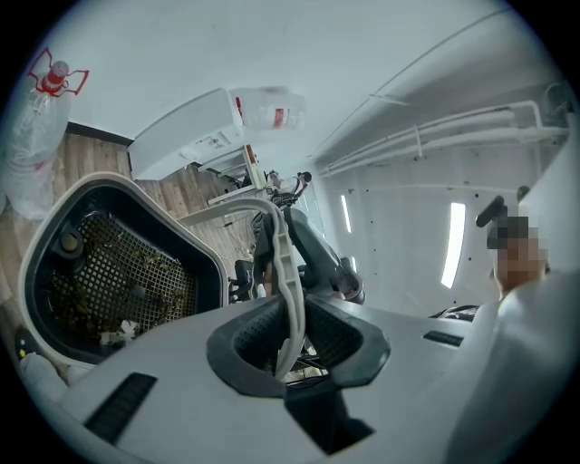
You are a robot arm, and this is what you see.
What's nearer the camera in this picture, the spot at (415, 275) or the handle near (287, 272)? -> handle near (287, 272)
distance from camera to the spot at (204, 228)? Report lengths in m. -> 1.47
The spot at (241, 258) is how far from the camera? Report lengths in m. -> 2.23
Can you tell how far the spot at (312, 154) is from the camera? Report lengths in m. -> 2.77
Range to the spot at (294, 165)? Report lengths in m. -> 3.37
Going by depth from the camera, is the spot at (259, 186) the nearer one relative to the spot at (325, 347)? Reply YES or NO. -> NO.
Quick check: how far is the handle near (287, 272) from the spot at (294, 165)? Report lengths in m. -> 3.71
